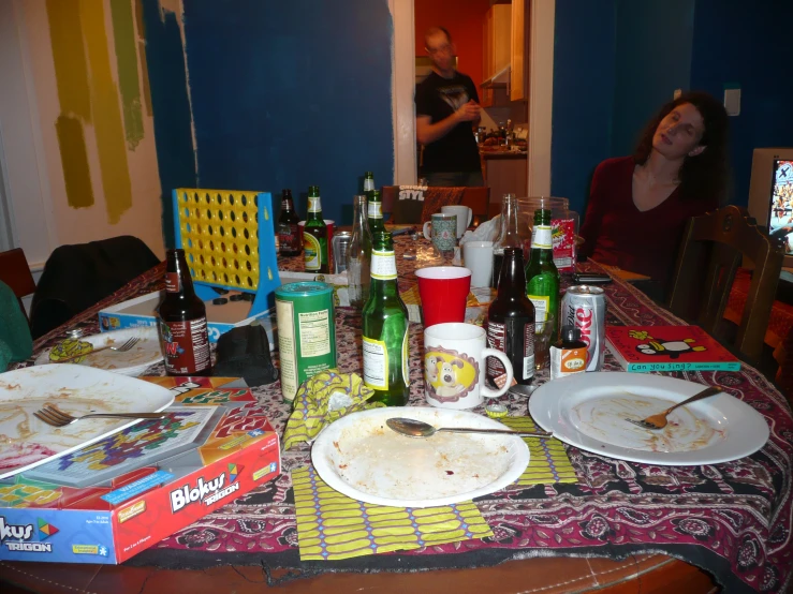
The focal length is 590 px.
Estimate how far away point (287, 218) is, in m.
2.295
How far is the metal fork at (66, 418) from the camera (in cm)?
75.2
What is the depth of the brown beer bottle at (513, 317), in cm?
94.0
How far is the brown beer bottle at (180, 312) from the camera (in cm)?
97.3
